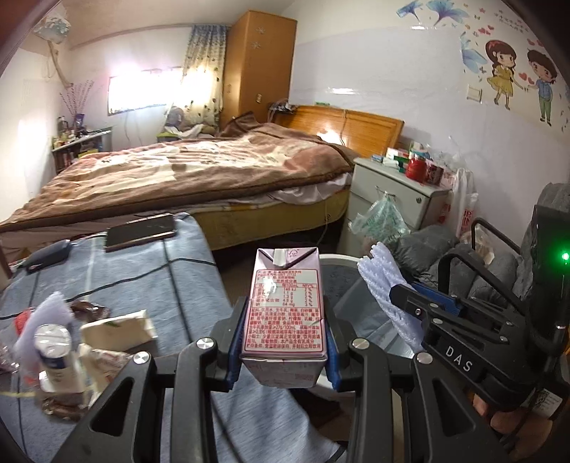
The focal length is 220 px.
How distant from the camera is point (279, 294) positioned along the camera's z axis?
101mm

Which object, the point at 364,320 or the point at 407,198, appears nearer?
the point at 364,320

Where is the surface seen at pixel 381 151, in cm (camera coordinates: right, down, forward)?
(59.4, -56.5, 113.2)

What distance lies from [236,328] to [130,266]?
311 millimetres

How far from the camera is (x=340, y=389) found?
63 millimetres

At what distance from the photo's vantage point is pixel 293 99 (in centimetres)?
192.0

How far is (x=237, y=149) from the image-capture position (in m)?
1.425

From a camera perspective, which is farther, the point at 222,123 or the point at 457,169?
the point at 222,123

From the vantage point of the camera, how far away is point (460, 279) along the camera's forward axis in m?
0.435

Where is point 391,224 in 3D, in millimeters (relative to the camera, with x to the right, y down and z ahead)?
(437, -84, 797)

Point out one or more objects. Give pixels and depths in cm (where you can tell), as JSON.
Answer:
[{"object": "torn cream wrapper", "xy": [118, 329], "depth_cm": 16.9}, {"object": "small white bottle", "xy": [57, 356]}, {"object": "pinkish drink carton", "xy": [286, 312], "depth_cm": 9.4}]

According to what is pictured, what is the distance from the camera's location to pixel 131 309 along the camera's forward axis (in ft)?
0.769

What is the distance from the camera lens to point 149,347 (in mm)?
201

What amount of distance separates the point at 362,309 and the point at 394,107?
1341 mm

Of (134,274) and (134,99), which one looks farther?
(134,99)

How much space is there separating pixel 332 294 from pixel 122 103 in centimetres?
300.2

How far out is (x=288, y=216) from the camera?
92.1 centimetres

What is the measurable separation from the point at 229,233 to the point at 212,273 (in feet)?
1.669
